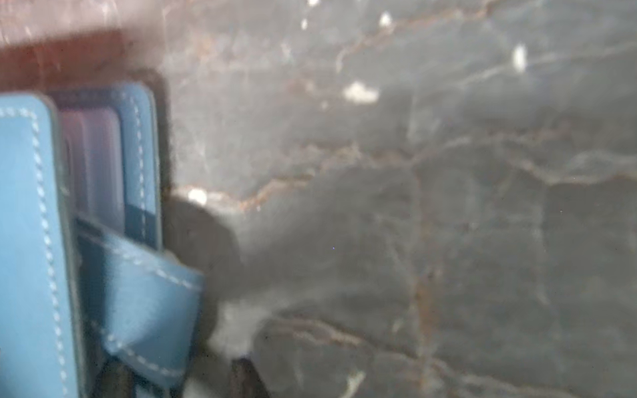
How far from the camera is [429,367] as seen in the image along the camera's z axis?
104mm

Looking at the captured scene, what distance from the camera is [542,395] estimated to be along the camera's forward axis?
4.10 inches

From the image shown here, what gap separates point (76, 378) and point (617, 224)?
0.103 m

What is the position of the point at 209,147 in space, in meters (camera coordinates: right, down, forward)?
(-0.024, -0.010, 0.097)

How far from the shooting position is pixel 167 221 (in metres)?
0.101

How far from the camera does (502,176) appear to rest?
0.316 feet

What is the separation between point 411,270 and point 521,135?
31 mm

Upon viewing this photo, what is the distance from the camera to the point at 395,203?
0.321ft

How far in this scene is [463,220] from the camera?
0.098 m

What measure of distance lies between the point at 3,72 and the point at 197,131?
5.5cm

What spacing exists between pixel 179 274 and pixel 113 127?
0.109 feet

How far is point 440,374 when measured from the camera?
0.105 m

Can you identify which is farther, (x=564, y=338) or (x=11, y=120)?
(x=564, y=338)

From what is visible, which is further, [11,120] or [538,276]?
[538,276]

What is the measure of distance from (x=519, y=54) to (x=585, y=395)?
5.8cm

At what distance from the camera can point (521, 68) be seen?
3.63 inches

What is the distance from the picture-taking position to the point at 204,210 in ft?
0.328

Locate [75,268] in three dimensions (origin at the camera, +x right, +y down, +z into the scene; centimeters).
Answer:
(-5.0, 1.4, 8.6)

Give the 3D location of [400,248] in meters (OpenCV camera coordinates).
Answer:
(0.014, 0.008, 0.100)

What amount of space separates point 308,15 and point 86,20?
0.169 feet
